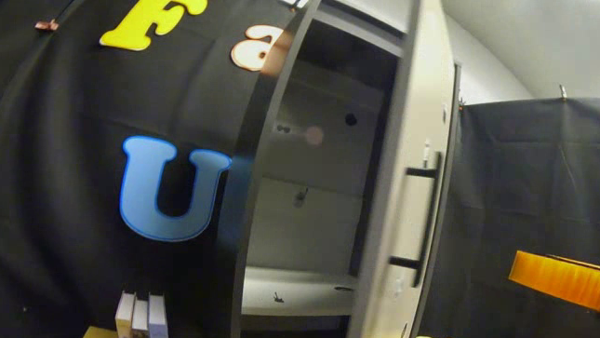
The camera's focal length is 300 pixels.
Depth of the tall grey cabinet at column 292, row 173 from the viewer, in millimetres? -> 733 millimetres
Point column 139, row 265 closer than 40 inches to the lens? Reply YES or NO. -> YES
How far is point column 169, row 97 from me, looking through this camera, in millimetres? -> 787 millimetres
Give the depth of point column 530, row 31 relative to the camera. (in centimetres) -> 131.8 centimetres
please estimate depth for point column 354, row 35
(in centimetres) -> 51.6 centimetres
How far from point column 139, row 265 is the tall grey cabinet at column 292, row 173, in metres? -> 0.518 metres
